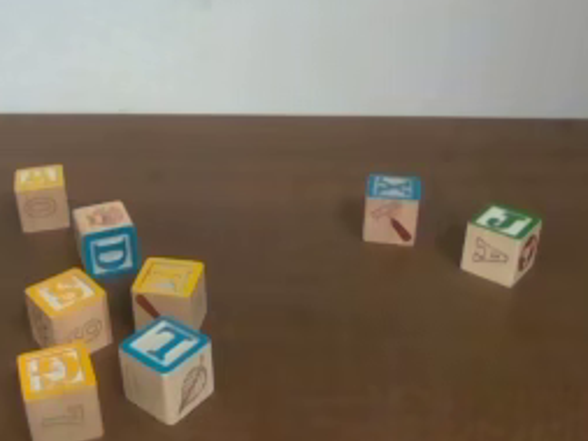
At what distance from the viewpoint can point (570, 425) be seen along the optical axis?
0.340m

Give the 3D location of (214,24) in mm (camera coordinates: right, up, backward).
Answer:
(-63, 155, -590)

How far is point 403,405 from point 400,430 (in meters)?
0.016

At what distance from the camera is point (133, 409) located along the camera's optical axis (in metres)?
0.336

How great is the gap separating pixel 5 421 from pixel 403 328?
0.651 feet

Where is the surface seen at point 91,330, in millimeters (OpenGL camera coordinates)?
(-98, -53, -358)

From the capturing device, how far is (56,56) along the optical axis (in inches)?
23.72

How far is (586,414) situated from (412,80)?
1.095ft

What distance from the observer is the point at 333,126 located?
61.0 centimetres

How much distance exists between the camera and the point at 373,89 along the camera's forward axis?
618 mm

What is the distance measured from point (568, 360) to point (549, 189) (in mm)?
178

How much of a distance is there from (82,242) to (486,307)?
0.220m

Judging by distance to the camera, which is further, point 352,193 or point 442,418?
point 352,193

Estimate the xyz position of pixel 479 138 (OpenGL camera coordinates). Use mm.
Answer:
(140, 64, -596)

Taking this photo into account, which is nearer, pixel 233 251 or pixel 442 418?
pixel 442 418

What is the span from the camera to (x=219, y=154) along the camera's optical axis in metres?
0.566

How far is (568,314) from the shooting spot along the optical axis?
0.408 m

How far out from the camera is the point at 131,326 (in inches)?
15.30

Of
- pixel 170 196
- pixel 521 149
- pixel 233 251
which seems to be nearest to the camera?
pixel 233 251

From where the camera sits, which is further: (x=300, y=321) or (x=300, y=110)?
(x=300, y=110)

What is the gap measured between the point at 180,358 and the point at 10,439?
83 millimetres

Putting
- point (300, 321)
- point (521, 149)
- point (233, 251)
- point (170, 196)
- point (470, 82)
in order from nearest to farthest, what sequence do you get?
point (300, 321) → point (233, 251) → point (170, 196) → point (521, 149) → point (470, 82)

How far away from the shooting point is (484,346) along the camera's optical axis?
1.258ft
